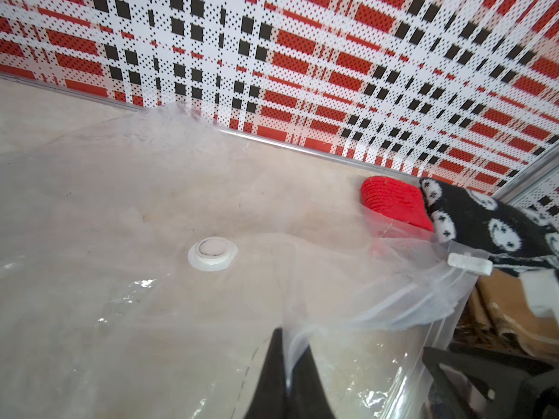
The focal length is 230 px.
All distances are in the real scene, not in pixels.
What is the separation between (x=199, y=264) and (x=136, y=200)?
0.411 ft

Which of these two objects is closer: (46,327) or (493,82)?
(46,327)

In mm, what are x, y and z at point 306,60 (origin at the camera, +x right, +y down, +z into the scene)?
(52, -261, 435)

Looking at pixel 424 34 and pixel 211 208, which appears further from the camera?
pixel 424 34

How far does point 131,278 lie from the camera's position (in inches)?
10.38

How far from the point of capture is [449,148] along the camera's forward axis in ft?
1.883

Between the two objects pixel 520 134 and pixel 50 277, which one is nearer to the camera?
pixel 50 277

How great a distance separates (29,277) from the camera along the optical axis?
0.239 metres

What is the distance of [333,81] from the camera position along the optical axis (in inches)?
18.31

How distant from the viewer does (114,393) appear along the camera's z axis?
0.206 meters

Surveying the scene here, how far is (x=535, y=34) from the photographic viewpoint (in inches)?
15.90

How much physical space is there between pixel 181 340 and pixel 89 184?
0.234 m

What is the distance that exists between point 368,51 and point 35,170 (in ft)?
1.781

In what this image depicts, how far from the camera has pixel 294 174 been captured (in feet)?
1.491

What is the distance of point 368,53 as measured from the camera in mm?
429

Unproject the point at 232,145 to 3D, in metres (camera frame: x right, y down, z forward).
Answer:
(-0.090, -0.116, 0.457)

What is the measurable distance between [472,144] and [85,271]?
77.8 centimetres

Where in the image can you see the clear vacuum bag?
[130, 290]
